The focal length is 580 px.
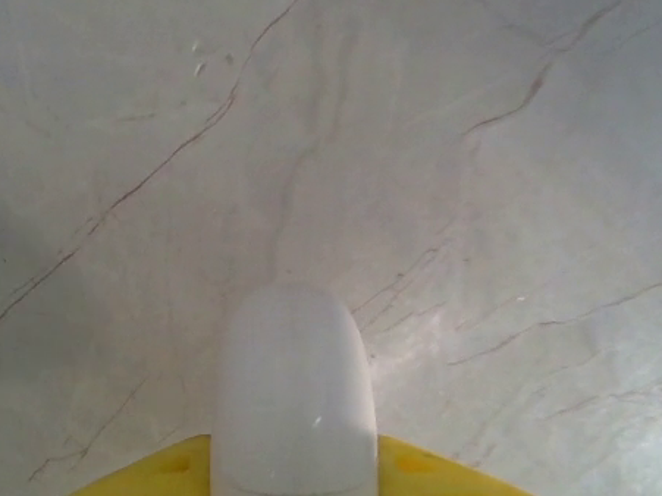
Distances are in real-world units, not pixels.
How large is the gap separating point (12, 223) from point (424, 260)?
84mm

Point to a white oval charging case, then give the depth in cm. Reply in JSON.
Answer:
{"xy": [295, 413], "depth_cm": 6.5}

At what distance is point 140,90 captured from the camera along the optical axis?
0.341 feet

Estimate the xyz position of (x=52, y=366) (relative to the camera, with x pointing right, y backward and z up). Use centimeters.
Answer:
(-5.1, -10.1, -2.1)

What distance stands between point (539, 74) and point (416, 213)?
0.046 meters

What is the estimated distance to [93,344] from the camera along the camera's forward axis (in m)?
0.103

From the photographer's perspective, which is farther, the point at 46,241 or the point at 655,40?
the point at 655,40

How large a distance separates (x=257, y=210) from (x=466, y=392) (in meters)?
0.066

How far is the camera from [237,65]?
11.1 cm

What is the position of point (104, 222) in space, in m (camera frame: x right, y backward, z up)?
(-0.041, -0.103, 0.005)

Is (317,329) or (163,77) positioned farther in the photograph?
(163,77)

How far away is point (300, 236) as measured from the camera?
0.118m

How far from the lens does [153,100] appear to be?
10.5 centimetres

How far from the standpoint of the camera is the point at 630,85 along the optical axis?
15.0cm

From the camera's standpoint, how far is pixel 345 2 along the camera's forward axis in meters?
0.119

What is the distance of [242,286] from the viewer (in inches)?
4.49

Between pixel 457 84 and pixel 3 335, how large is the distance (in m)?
0.105

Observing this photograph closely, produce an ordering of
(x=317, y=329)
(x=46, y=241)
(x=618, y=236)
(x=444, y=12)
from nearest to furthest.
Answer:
(x=317, y=329) < (x=46, y=241) < (x=444, y=12) < (x=618, y=236)
